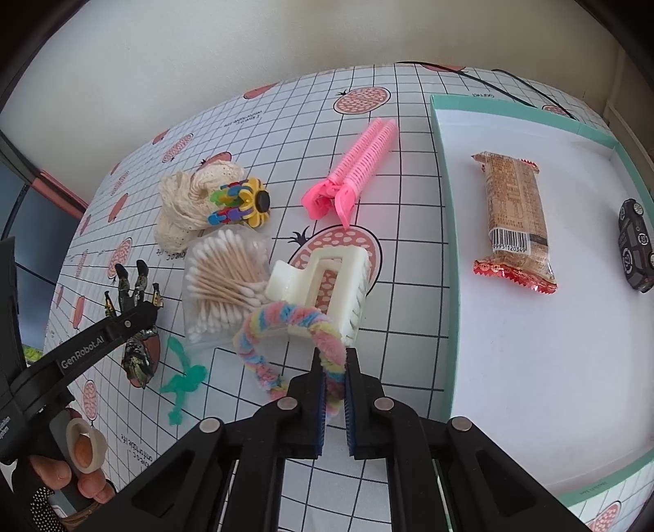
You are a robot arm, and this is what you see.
The bright interlocking plastic toy located at (241, 202) is at a depth of 17cm.
The camera is separated from the crinkly wrapped snack bar located at (512, 216) by 11cm.
In this image, the depth of the shallow teal-rimmed tray located at (504, 348) is roughly 11cm.
The depth at the ridged pink hair clip located at (355, 163) is 16cm.
Subtracting the depth of the point at (505, 242) from that of the point at (393, 345) gives 3cm.
